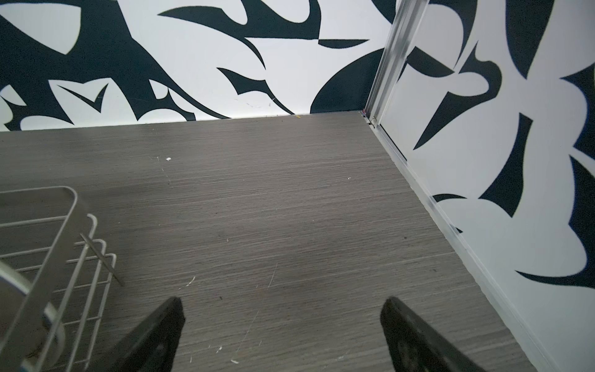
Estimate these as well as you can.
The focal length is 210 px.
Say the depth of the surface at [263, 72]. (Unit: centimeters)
Roughly 42.6 centimeters from the viewpoint.

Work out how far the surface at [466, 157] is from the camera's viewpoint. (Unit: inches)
That's 12.4 inches.

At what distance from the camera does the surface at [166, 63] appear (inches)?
That's 15.2 inches.

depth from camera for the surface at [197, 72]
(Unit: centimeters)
It's about 40.5 centimeters away.

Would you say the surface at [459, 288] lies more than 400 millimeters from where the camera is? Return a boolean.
false

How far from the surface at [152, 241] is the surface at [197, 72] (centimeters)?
It comes to 30.9 centimeters.

